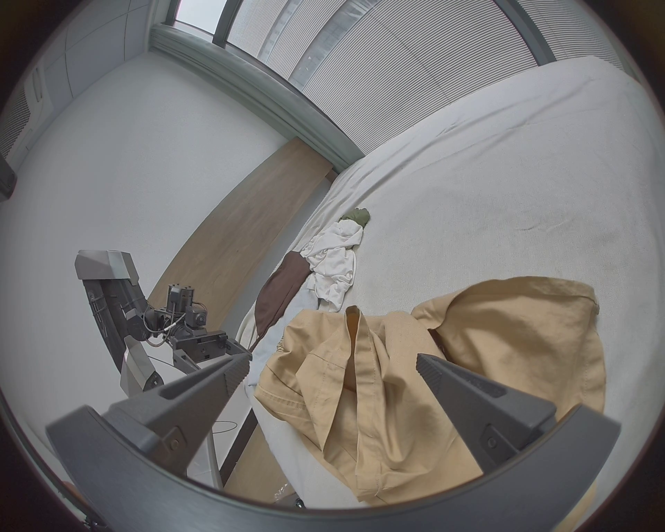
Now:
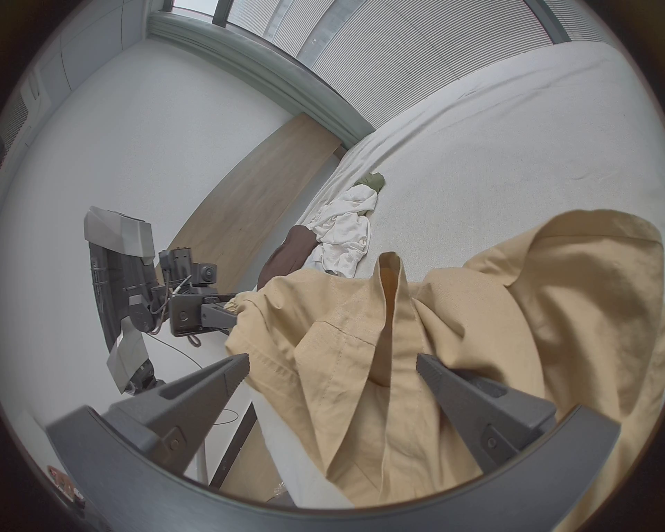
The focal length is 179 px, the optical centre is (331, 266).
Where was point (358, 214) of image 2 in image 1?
[346, 248]
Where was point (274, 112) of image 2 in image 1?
[269, 135]
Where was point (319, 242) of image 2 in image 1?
[312, 271]
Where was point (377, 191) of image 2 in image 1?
[363, 226]
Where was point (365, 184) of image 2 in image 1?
[352, 219]
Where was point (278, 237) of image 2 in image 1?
[273, 258]
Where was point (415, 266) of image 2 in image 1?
[388, 300]
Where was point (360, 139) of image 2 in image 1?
[350, 164]
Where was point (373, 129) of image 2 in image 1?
[363, 154]
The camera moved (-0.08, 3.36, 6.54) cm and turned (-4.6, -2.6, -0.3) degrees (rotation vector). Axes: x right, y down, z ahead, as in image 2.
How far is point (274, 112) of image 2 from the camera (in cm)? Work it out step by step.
In image 1: (269, 135)
Lens distortion: too large to triangulate
Depth: about 103.6 cm
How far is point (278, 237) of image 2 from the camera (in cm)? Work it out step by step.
In image 1: (273, 258)
Lens distortion: small
Without the rotation = (273, 258) rotated by (4.6, 2.6, 0.3) degrees = (282, 243)
Shift in y = 243 - 237 = 6 px, too small to triangulate
Depth: about 97.7 cm
